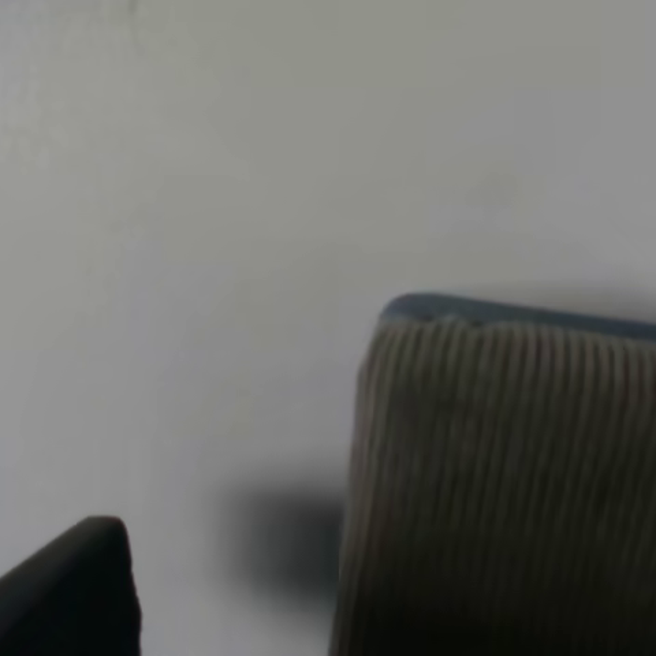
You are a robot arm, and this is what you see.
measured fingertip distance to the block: 0.02 m
